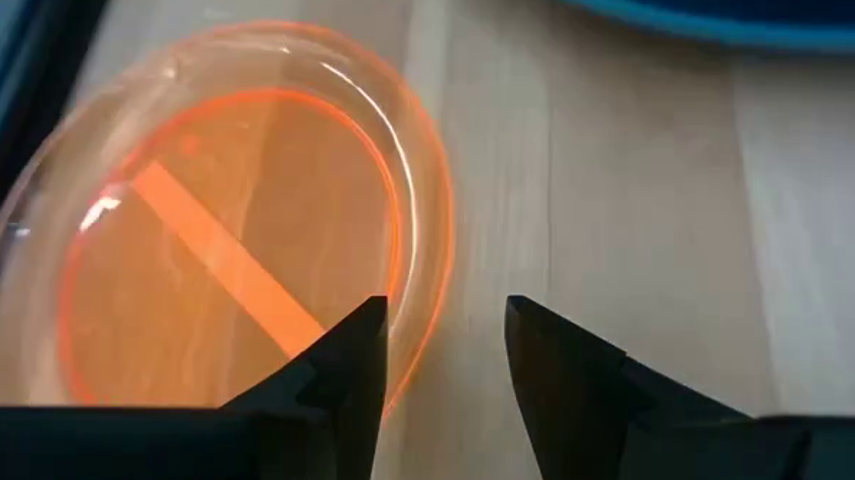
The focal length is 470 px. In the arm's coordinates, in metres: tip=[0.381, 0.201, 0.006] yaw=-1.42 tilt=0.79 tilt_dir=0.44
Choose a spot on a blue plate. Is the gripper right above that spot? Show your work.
Blue plate: pixel (769, 7)
Spot straight below the gripper: (456, 326)
Error right in the image: about 0.083 m
Error up in the image: about 0.069 m
Image right, in the arm's axes = (cos(yaw), sin(yaw)) = (cos(-1.42), sin(-1.42)) = (0.150, -0.989)
Image up, in the arm's axes = (-sin(yaw), cos(yaw)) = (0.989, 0.150)
Move = error right * image right + error up * image up = 0.083 * (0.150, -0.989) + 0.069 * (0.989, 0.150) = (0.081, -0.072) m
Target = tip + move = (0.381, 0.201) + (0.081, -0.072) = (0.462, 0.129) m
Length of the move = sqrt(0.081^2 + (-0.072)^2) = 0.108 m
Lined up (within 0.02 m)? 0.108 >= 0.02, so no
